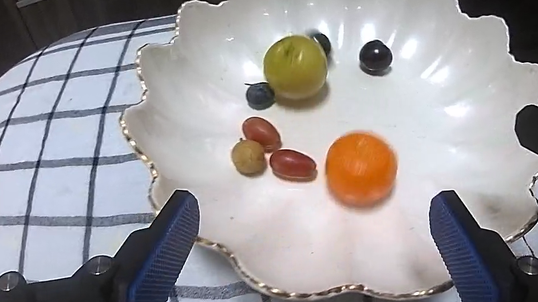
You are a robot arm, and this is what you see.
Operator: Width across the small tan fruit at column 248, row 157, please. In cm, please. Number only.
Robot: 2.3
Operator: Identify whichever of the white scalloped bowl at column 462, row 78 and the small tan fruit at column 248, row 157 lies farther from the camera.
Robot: white scalloped bowl
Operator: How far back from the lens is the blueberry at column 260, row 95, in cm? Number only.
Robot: 26.6
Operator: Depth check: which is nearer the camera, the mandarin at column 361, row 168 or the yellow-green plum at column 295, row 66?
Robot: mandarin
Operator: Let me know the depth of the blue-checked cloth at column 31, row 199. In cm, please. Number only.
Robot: 20.5
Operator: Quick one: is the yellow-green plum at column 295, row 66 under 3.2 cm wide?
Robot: No
